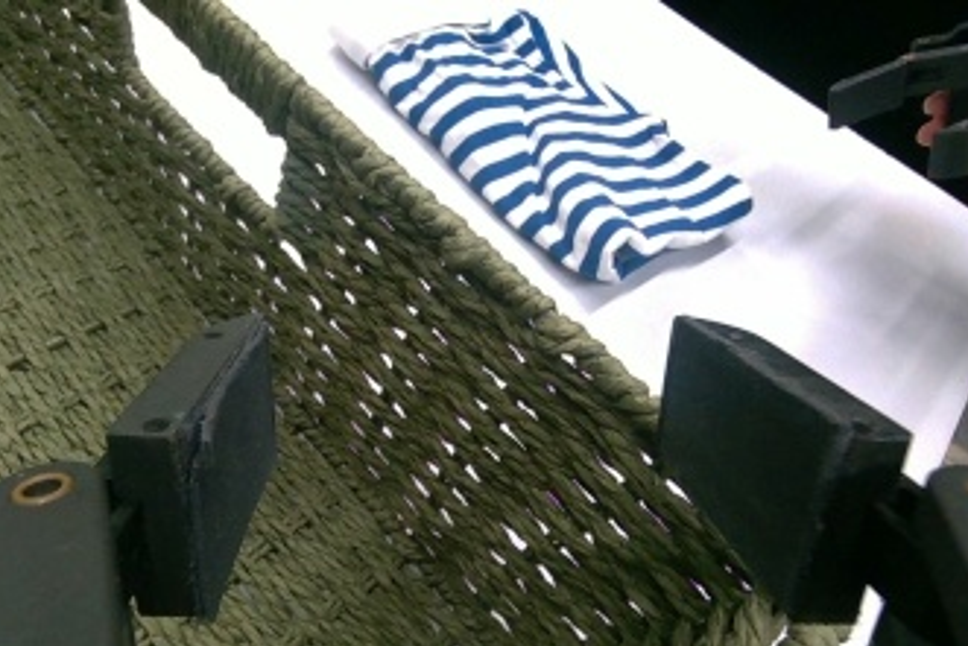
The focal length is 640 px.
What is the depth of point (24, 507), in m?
0.064
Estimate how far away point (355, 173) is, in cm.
13.9
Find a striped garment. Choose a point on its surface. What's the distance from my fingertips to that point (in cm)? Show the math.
Where the fingertips would meet: pixel (461, 387), depth ~ 11.2 cm
Striped garment: pixel (577, 168), depth ~ 32.3 cm
Forward = object depth - fingertip depth = 32.3 - 11.2 = 21.1 cm
Right of the fingertips ~ 8.0 cm
Down from the fingertips ~ -9.9 cm
Total distance = sqrt(forward**2 + right**2 + down**2) = sqrt(21.1**2 + 8.0**2 + (-9.9)**2) = 24.6 cm
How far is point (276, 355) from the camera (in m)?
0.216
